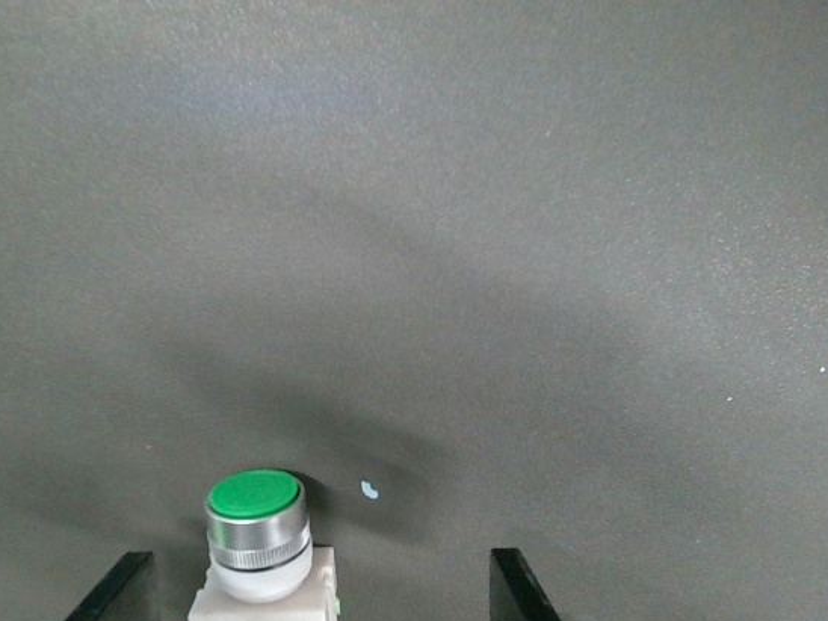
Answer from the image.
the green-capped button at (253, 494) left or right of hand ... left
